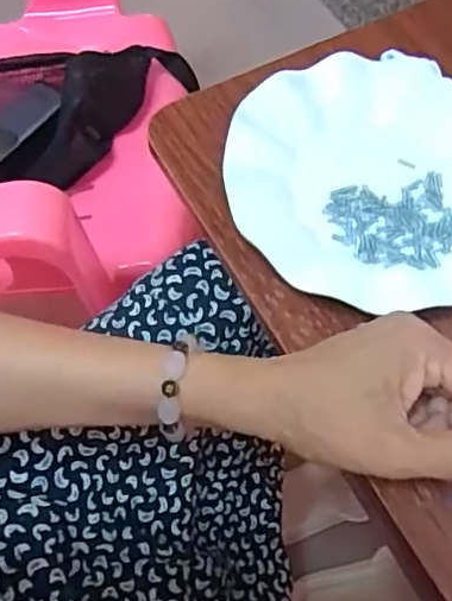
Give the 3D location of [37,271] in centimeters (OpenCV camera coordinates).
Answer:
(-15.2, -2.4, 53.9)

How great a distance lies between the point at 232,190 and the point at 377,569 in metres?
0.561

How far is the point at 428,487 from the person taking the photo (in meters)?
0.349

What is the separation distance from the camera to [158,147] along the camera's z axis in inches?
17.26

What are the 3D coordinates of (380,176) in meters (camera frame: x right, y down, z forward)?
(0.099, -0.080, 0.421)

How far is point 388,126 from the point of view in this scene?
44.0 cm

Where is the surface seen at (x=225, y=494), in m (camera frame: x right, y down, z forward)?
(0.000, 0.158, 0.564)

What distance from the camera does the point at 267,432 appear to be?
1.050 feet

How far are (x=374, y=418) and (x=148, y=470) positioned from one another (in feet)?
0.792

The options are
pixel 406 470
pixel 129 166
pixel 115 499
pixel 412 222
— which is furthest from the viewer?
pixel 129 166

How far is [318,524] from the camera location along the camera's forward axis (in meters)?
0.821

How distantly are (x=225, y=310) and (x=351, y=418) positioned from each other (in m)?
0.203

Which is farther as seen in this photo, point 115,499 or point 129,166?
point 129,166

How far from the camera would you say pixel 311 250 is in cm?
39.1

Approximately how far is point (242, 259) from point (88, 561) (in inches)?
9.18

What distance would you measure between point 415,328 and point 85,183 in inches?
18.24

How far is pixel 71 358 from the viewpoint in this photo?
13.12 inches

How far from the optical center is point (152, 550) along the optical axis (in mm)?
488

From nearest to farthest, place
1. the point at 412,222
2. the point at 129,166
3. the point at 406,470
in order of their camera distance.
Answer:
the point at 406,470, the point at 412,222, the point at 129,166

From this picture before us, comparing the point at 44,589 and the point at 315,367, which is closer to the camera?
the point at 315,367

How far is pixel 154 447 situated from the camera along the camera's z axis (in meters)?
0.499

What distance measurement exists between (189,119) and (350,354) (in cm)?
21.2

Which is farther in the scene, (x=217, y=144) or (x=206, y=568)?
(x=206, y=568)
